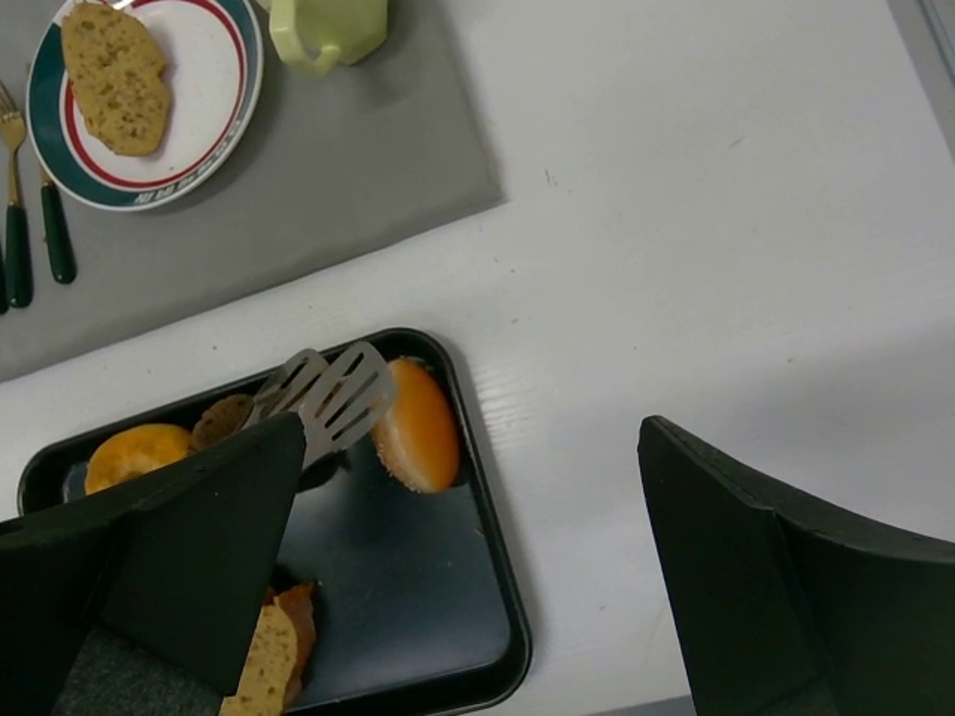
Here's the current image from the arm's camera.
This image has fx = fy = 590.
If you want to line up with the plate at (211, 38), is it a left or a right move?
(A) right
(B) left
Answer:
B
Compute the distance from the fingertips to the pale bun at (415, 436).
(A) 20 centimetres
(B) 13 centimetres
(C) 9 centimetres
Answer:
A
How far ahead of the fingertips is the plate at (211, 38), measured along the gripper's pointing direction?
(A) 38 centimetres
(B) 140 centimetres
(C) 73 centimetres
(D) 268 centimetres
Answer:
A
